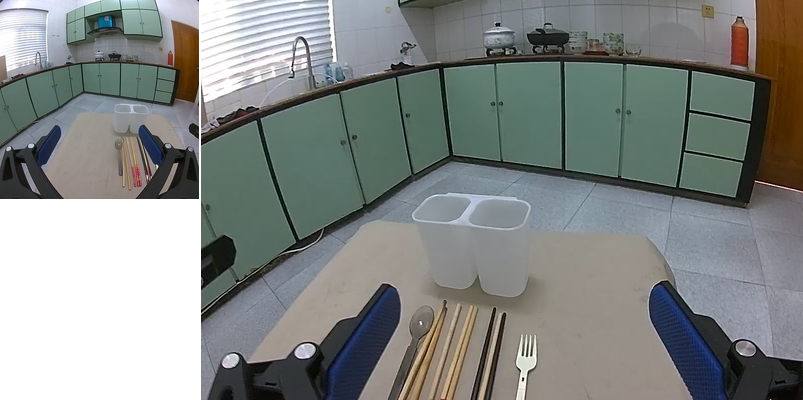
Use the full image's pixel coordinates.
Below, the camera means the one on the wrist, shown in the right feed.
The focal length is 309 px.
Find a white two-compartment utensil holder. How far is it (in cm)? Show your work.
Position in the image: (473, 243)
Opposite edges: (421, 241), (528, 248)
Size in the image = √((528 − 421)² + (248 − 241)²) = 107 px
Actual size ≈ 14.5 cm
Distance from the camera = focal length × actual size ÷ size in the image = 309 × 14.5 ÷ 107 = 41.9 cm
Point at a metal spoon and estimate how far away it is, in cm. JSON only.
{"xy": [411, 348], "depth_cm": 33.2}
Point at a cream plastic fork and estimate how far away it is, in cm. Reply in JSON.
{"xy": [522, 386], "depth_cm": 28.7}
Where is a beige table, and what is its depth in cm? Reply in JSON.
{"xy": [601, 356], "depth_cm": 31.7}
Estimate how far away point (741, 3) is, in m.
1.39
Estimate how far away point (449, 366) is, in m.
0.32
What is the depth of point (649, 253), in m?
0.49
